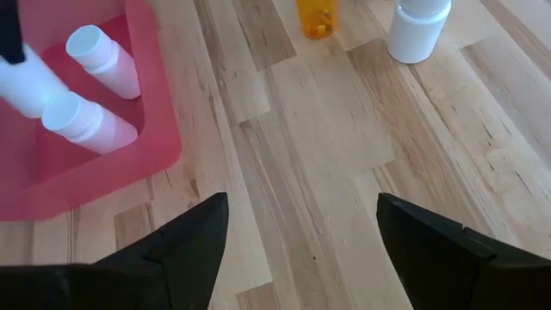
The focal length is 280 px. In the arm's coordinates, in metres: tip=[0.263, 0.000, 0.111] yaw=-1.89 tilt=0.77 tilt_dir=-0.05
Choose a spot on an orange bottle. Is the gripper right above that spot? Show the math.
Orange bottle: pixel (314, 26)
Going straight down, the gripper lands at: (332, 235)
Offset right in the picture ≈ -0.003 m
Offset up in the picture ≈ 0.195 m
Picture right, in the arm's axes = (cos(yaw), sin(yaw)) = (cos(-1.89), sin(-1.89)) = (-0.314, -0.949)
Picture up, in the arm's axes = (-sin(yaw), cos(yaw)) = (0.949, -0.314)
Move = offset right × picture right + offset up × picture up = -0.003 × (-0.314, -0.949) + 0.195 × (0.949, -0.314) = (0.186, -0.058) m
Target = tip + move = (0.263, 0.000) + (0.186, -0.058) = (0.449, -0.058) m
Length of the move = √(0.186² + (-0.058)²) = 0.195 m
Lined up (within 0.02 m)? 0.195 ≥ 0.02, so no
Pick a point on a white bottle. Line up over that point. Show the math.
White bottle: pixel (419, 18)
Going straight down, the gripper lands at: (332, 235)
Offset right in the picture ≈ 0.079 m
Offset up in the picture ≈ 0.152 m
Picture right, in the arm's axes = (cos(yaw), sin(yaw)) = (cos(-1.89), sin(-1.89)) = (-0.314, -0.949)
Picture up, in the arm's axes = (-sin(yaw), cos(yaw)) = (0.949, -0.314)
Move = offset right × picture right + offset up × picture up = 0.079 × (-0.314, -0.949) + 0.152 × (0.949, -0.314) = (0.119, -0.123) m
Target = tip + move = (0.263, 0.000) + (0.119, -0.123) = (0.382, -0.123) m
Length of the move = √(0.119² + (-0.123)²) = 0.171 m
Lined up already (within 0.02 m)? 0.171 ≥ 0.02, so no
